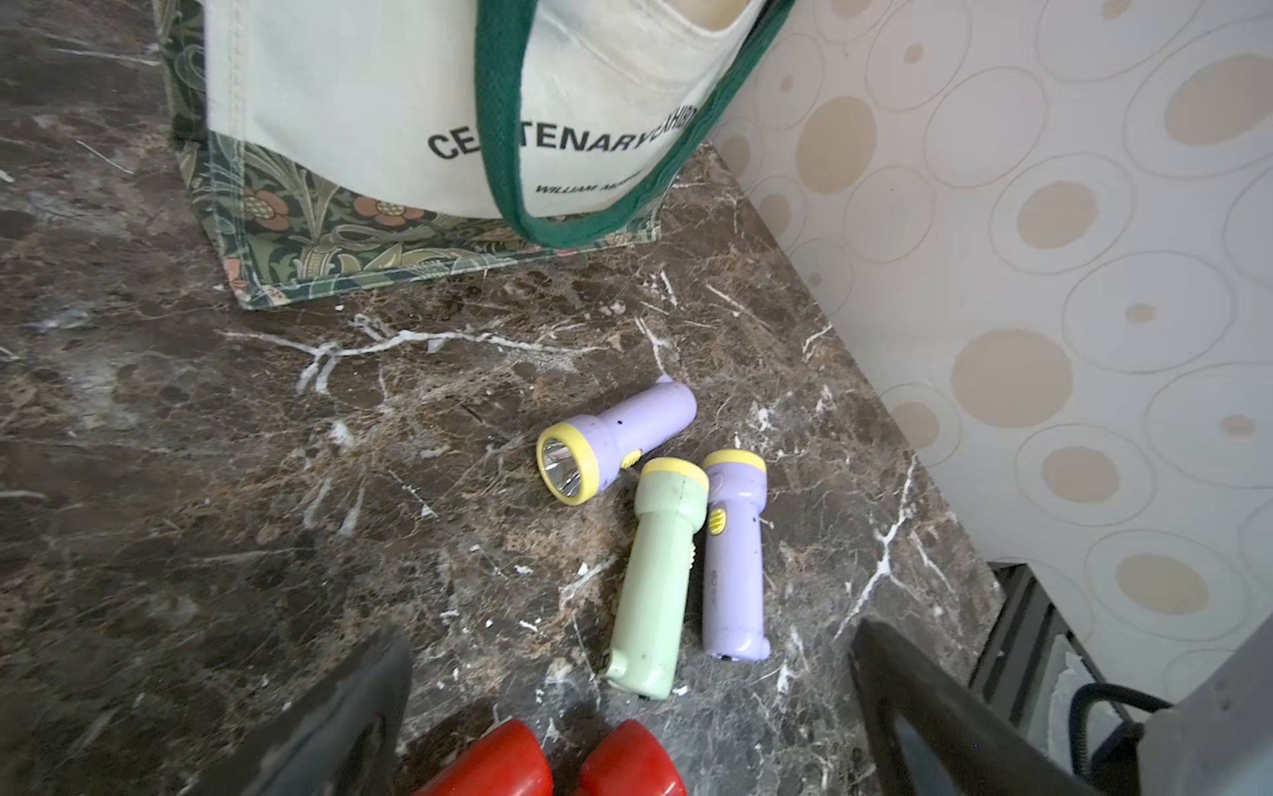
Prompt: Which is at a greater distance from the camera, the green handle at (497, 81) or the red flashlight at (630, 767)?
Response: red flashlight

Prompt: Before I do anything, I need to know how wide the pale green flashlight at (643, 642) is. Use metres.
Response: 0.036

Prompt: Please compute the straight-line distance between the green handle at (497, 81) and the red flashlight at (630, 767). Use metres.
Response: 0.261

